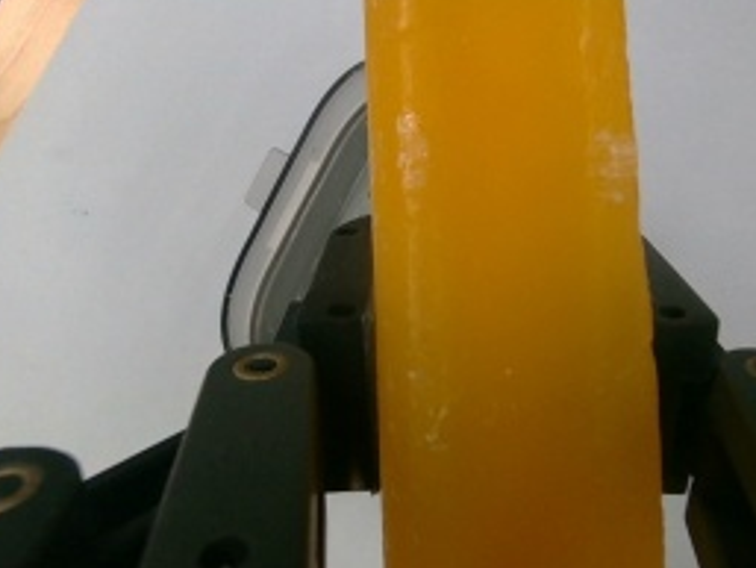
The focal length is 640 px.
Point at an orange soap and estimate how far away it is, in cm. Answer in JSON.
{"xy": [519, 401], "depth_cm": 7.5}
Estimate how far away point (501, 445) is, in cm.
7.4
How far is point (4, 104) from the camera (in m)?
0.315
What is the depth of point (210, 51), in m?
0.284
